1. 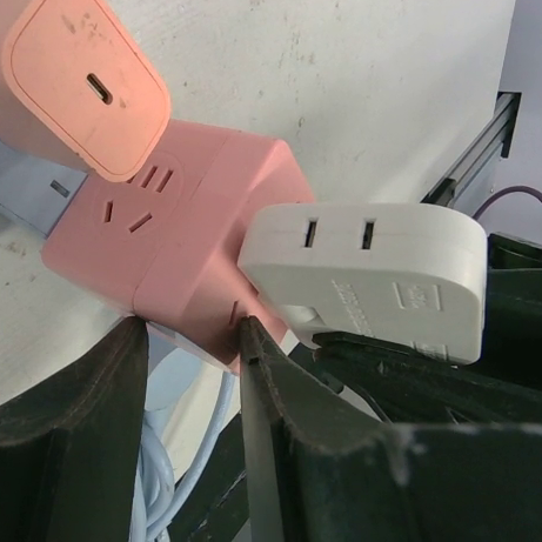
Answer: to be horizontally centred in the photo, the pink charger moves right.
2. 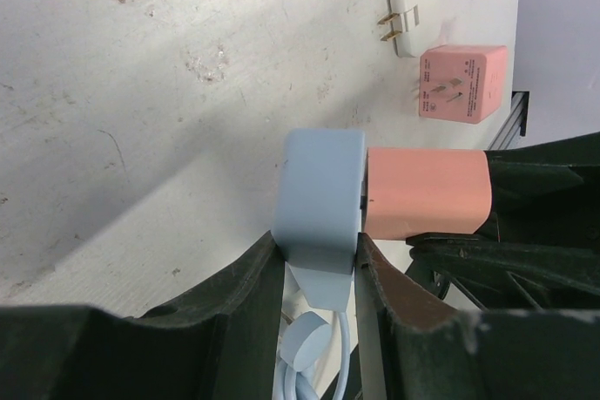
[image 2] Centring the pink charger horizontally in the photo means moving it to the left.
